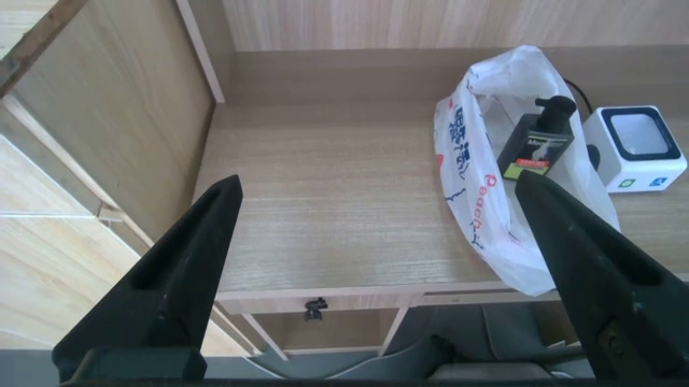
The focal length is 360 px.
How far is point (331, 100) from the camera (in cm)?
60.8
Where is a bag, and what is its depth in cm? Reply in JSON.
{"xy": [515, 79], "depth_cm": 55.1}
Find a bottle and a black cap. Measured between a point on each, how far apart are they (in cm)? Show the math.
Bottle: pixel (542, 138), depth ≈ 44.3 cm
Black cap: pixel (558, 106), depth ≈ 41.4 cm
Offset across the image ≈ 3.2 cm
Depth offset = 44.3 - 41.4 = 2.9 cm
Straight-line distance = √(offset across the image² + depth offset²) = √(3.2² + 2.9²) = 4.3 cm
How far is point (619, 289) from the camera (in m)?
0.082
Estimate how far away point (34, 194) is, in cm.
32.2
